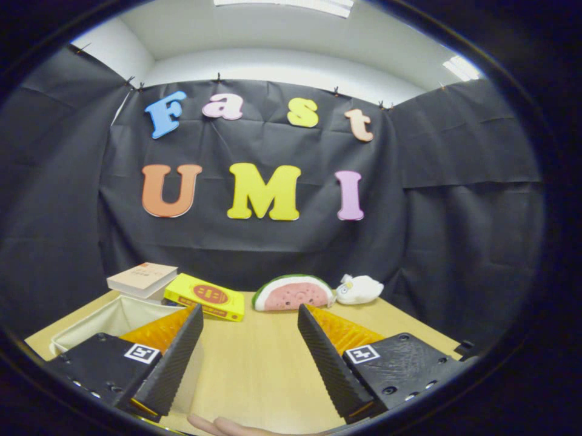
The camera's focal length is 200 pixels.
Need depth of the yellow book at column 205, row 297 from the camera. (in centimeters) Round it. Somewhere near 54 centimeters.
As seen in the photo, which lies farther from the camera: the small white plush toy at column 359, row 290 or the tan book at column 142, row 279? The small white plush toy, by depth.
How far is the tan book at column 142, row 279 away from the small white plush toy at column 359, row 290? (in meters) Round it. 0.80 meters or so.
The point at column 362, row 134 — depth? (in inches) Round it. Somewhere near 45 inches.
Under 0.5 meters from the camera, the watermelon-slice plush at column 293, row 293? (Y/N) N.
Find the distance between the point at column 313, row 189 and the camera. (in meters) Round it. Depth: 1.04 meters.
